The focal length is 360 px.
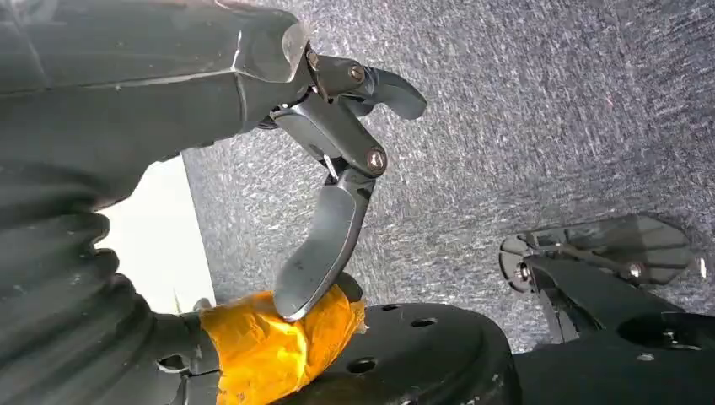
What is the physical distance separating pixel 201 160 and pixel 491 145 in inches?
37.40

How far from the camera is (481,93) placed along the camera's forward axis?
0.597 m

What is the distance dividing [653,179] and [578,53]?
0.198m

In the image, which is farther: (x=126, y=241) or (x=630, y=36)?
(x=126, y=241)

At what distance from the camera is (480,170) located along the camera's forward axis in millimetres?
619

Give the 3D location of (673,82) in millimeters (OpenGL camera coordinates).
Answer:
(388, 153, -446)

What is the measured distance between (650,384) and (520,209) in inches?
18.27

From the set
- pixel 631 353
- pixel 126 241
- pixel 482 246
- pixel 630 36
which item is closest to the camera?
pixel 631 353

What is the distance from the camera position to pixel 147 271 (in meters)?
1.080

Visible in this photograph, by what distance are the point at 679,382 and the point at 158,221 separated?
48.92 inches

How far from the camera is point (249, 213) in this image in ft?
3.454

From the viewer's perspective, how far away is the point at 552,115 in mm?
536

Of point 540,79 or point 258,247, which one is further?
point 258,247

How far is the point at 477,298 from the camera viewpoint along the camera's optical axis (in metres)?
0.658

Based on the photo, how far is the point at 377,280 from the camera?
2.631 feet

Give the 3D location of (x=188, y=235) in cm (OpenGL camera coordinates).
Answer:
(-58.2, -10.5, -120.2)

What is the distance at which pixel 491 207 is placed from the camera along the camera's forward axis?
0.618 m

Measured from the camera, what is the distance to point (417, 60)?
2.158 ft

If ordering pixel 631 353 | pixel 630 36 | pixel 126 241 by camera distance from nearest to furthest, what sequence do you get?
pixel 631 353, pixel 630 36, pixel 126 241

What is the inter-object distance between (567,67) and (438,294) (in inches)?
17.63

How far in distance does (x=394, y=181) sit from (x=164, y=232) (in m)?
0.811

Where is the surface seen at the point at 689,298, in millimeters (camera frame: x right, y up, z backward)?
(423, -122, -463)

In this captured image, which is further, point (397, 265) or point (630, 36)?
point (397, 265)
